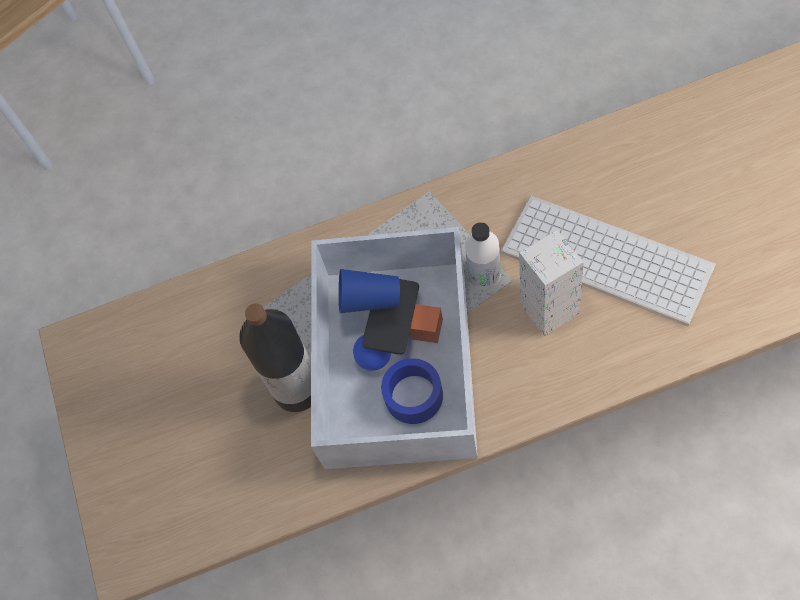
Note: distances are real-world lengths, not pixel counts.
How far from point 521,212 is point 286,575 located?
98.9 cm

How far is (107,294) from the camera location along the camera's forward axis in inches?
106.23

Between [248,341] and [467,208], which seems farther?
[467,208]

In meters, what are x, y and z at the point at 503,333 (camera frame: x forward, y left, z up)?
(1.842, -0.183, -0.059)

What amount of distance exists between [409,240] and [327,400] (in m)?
0.31

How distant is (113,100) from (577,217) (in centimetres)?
163.0

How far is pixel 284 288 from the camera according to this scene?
76.21 inches

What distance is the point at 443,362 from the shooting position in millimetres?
1826

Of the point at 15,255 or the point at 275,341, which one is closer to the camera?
the point at 275,341

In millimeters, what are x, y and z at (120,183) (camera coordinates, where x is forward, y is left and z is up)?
(2852, 766, 319)

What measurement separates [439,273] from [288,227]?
907 millimetres

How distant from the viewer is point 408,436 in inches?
64.91

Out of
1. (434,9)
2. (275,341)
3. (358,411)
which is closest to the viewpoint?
(275,341)

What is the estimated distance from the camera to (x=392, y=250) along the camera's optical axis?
1856 mm

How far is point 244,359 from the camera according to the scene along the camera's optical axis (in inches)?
74.02

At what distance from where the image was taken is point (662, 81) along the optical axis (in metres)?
2.79

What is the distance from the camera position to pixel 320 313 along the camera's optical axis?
1.81 meters
